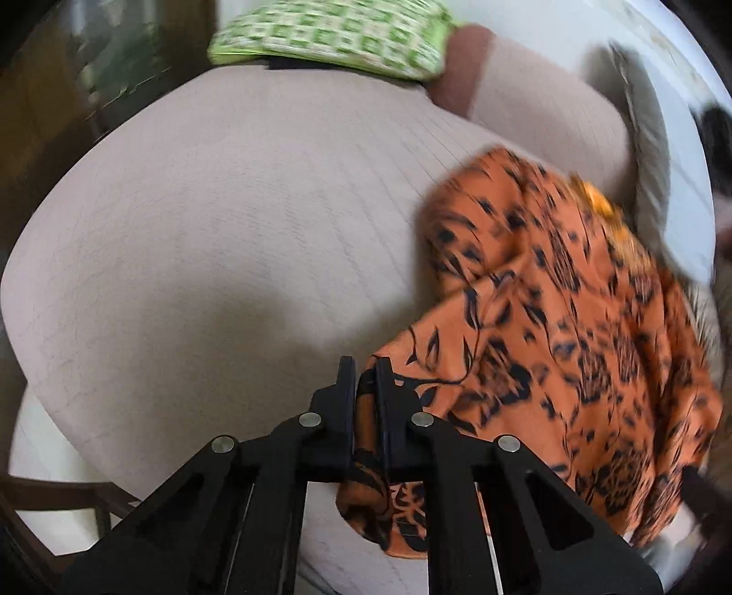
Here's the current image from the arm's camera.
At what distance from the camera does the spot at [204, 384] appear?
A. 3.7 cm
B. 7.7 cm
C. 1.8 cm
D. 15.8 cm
D.
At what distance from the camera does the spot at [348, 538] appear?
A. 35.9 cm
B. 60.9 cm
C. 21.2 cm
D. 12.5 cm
D.
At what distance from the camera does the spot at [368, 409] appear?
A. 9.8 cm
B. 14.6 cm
A.
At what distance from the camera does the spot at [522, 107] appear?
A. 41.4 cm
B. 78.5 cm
A.
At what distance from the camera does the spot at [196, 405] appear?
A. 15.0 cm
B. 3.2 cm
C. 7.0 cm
A.
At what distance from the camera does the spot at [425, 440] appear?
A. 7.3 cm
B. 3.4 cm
A.
